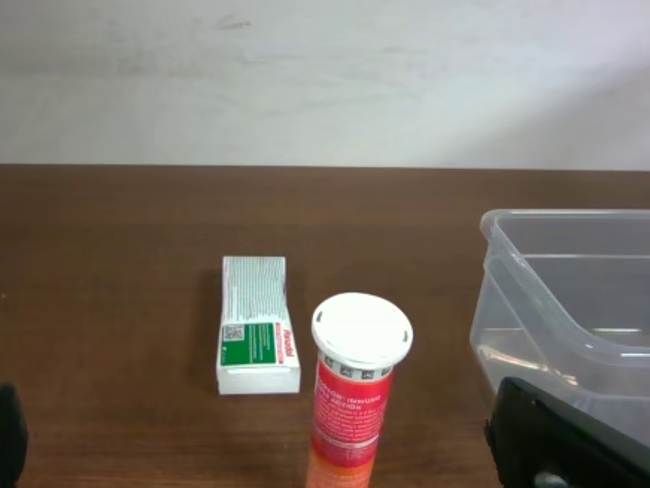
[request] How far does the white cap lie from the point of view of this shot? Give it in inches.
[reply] around 6.4 inches
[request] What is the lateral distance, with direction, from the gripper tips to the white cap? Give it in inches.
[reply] 1.3 inches to the right
